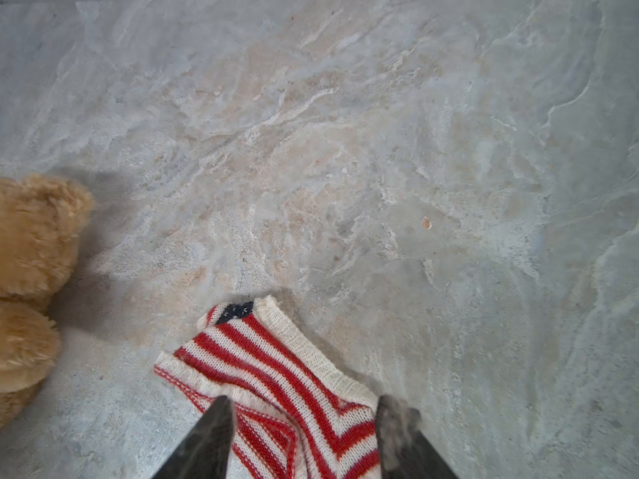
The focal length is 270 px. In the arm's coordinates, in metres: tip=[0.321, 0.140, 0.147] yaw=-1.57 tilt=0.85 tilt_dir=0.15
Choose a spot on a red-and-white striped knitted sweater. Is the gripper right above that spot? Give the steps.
Red-and-white striped knitted sweater: at (303, 410)
Where the gripper would land: (323, 389)
Gap right in the image: about -0.015 m
Gap up in the image: about -0.014 m
Image right, in the arm's axes = (cos(yaw), sin(yaw)) = (cos(-1.57), sin(-1.57)) = (0.001, -1.000)
Image up, in the arm's axes = (-sin(yaw), cos(yaw)) = (1.000, 0.001)
Move = gap right * image right + gap up * image up = -0.015 * (0.001, -1.000) + (-0.014) * (1.000, 0.001) = (-0.014, 0.015) m
Goal = tip + move = (0.321, 0.140) + (-0.014, 0.015) = (0.307, 0.155) m
Distance to move = sqrt((-0.014)^2 + 0.015^2) = 0.021 m
Lined up (within 0.02 m)? 0.021 >= 0.02, so no
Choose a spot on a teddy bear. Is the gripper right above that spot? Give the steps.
Teddy bear: at (5, 226)
Where the gripper would land: (323, 389)
Gap right in the image: about -0.228 m
Gap up in the image: about 0.108 m
Image right, in the arm's axes = (cos(yaw), sin(yaw)) = (cos(-1.57), sin(-1.57)) = (0.001, -1.000)
Image up, in the arm's axes = (-sin(yaw), cos(yaw)) = (1.000, 0.001)
Move = gap right * image right + gap up * image up = -0.228 * (0.001, -1.000) + 0.108 * (1.000, 0.001) = (0.108, 0.228) m
Goal = tip + move = (0.321, 0.140) + (0.108, 0.228) = (0.429, 0.368) m
Distance to move = sqrt(0.108^2 + 0.228^2) = 0.252 m
Lined up (within 0.02 m)? 0.252 >= 0.02, so no
